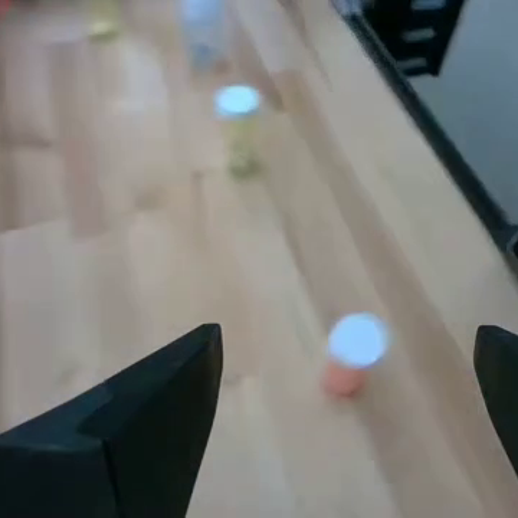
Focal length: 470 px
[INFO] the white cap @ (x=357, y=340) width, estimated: 0.028 metres.
